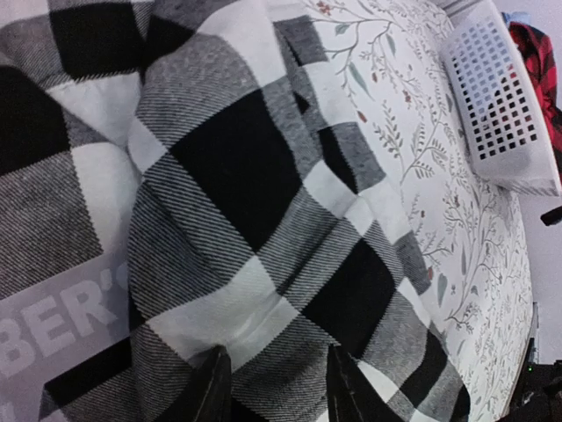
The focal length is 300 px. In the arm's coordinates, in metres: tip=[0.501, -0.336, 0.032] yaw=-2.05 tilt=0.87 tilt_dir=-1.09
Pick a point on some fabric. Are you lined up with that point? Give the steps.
Fabric: at (274, 251)
Spot straight below the gripper: (273, 356)
Offset right in the picture ~ -0.001 m
Offset up in the picture ~ 0.038 m
Picture right, in the arm's axes = (cos(yaw), sin(yaw)) = (cos(-2.05), sin(-2.05)) = (-0.461, -0.887)
Picture up, in the arm's axes = (-sin(yaw), cos(yaw)) = (0.887, -0.461)
Move = offset right * picture right + offset up * picture up = -0.001 * (-0.461, -0.887) + 0.038 * (0.887, -0.461) = (0.034, -0.017) m
New position = tip + move = (0.501, -0.336) + (0.034, -0.017) = (0.535, -0.353) m
Distance to move = sqrt(0.034**2 + (-0.017)**2) = 0.038 m
Lined up (within 0.02 m)? 0.038 >= 0.02, so no
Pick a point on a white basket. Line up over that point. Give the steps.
White basket: at (506, 131)
Spot straight below the gripper: (273, 356)
Offset right in the picture ~ 0.270 m
Offset up in the picture ~ 0.165 m
Picture right, in the arm's axes = (cos(yaw), sin(yaw)) = (cos(-2.05), sin(-2.05)) = (-0.461, -0.887)
Picture up, in the arm's axes = (-sin(yaw), cos(yaw)) = (0.887, -0.461)
Move = offset right * picture right + offset up * picture up = 0.270 * (-0.461, -0.887) + 0.165 * (0.887, -0.461) = (0.022, -0.316) m
New position = tip + move = (0.501, -0.336) + (0.022, -0.316) = (0.523, -0.652) m
Distance to move = sqrt(0.022**2 + (-0.316)**2) = 0.317 m
Lined up before moving (within 0.02 m)? 0.317 >= 0.02, so no
